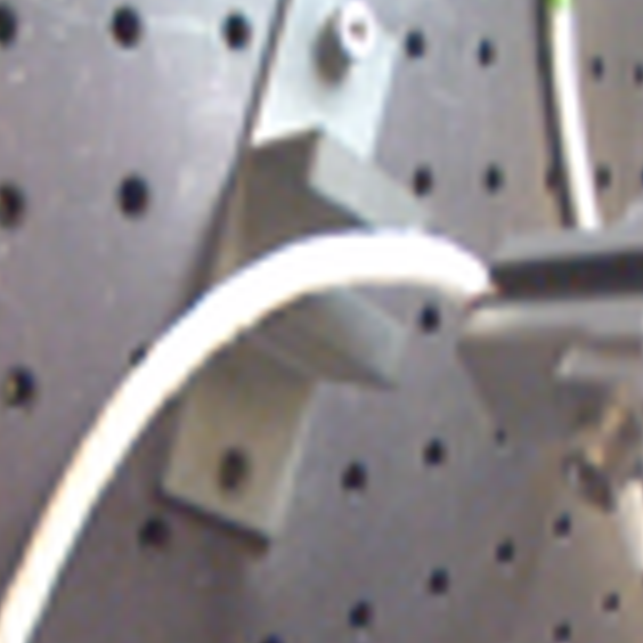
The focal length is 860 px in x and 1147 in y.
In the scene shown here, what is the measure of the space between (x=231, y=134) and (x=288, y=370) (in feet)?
0.120

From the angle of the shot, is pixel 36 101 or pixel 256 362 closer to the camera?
pixel 36 101

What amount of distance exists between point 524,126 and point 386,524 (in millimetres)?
85

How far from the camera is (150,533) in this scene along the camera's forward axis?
0.164m

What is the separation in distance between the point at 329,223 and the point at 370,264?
0.088ft

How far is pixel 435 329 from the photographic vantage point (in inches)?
7.94

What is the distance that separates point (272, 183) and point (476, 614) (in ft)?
0.336

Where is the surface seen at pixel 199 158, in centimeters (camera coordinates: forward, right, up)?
(16.0, -2.3, 2.3)

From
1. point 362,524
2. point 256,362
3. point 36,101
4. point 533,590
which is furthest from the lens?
point 533,590

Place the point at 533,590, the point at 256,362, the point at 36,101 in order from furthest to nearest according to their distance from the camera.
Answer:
the point at 533,590 > the point at 256,362 > the point at 36,101

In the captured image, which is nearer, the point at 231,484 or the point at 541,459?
the point at 231,484

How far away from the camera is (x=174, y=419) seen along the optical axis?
0.156 meters

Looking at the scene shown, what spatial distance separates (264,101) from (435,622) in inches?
3.97

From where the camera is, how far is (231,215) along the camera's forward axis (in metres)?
0.162

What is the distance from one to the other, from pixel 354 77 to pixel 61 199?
66 millimetres

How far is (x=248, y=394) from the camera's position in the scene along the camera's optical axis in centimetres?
16.4

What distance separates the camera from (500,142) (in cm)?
21.0

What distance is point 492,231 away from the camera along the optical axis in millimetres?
208

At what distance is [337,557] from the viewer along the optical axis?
0.182 m

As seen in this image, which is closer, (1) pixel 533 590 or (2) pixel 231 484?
(2) pixel 231 484

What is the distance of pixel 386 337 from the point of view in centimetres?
15.3

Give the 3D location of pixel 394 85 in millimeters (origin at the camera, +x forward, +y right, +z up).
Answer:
(189, 16, 40)

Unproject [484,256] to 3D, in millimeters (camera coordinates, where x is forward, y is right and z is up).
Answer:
(206, 40, 12)
